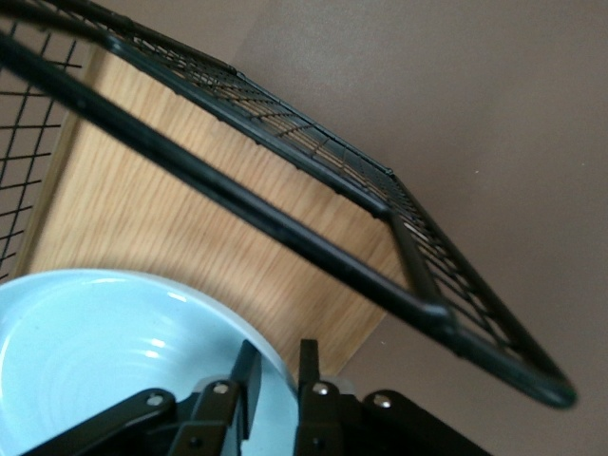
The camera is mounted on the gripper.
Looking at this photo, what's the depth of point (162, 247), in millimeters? About 160 millimeters.
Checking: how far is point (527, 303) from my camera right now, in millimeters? About 312 millimeters.
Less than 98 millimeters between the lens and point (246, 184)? No.
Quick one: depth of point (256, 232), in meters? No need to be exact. About 0.15 meters.
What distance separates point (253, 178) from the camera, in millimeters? About 148 millimeters.
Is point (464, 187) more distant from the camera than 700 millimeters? No.
